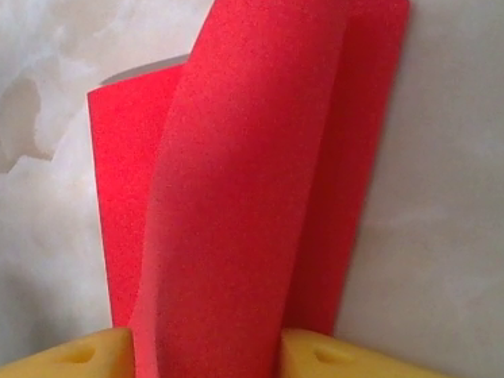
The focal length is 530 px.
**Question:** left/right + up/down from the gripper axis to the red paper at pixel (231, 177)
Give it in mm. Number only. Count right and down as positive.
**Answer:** (+4, -33)

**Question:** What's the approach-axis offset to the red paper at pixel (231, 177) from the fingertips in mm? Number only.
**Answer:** 5

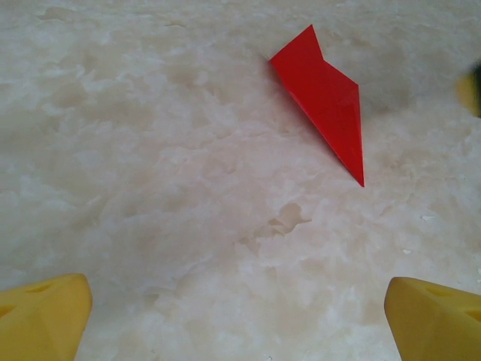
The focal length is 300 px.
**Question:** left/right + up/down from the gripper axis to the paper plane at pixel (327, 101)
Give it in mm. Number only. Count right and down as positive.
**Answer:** (+100, -9)

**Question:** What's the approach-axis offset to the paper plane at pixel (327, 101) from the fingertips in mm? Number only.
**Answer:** 267

